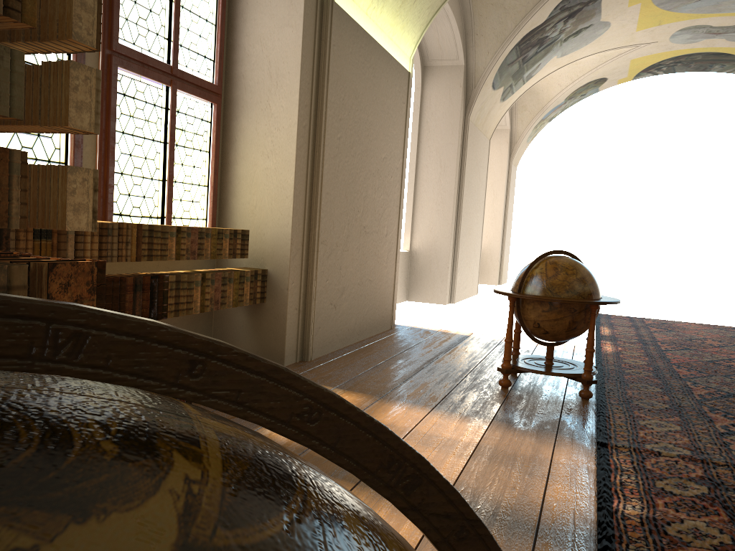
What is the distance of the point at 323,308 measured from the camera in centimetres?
745

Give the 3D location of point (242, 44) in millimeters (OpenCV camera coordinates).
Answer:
(-1322, -2585, 6757)

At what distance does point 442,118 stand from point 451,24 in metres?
1.98

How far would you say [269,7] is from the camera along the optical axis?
21.7 ft

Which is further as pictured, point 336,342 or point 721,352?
point 721,352

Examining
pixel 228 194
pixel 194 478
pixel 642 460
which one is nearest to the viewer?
pixel 194 478

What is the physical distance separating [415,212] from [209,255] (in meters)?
9.03

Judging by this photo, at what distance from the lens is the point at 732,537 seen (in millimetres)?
3330

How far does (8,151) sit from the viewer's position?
235cm

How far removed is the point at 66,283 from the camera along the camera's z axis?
262cm

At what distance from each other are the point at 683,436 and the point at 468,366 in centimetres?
276

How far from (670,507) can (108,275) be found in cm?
406

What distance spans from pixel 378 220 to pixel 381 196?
13.5 inches

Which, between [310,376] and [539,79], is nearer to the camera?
[310,376]

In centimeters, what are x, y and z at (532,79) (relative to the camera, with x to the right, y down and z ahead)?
(437, -551, 1682)

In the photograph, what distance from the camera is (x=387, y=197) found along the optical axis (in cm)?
935

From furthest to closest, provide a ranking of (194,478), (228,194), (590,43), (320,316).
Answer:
(590,43)
(320,316)
(228,194)
(194,478)

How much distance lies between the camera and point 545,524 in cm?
340

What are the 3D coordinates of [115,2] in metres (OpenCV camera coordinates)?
(-2.05, -2.33, 5.18)

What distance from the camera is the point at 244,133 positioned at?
6.82m

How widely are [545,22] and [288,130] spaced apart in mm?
9354

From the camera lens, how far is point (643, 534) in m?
3.30

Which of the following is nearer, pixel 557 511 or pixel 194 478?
pixel 194 478
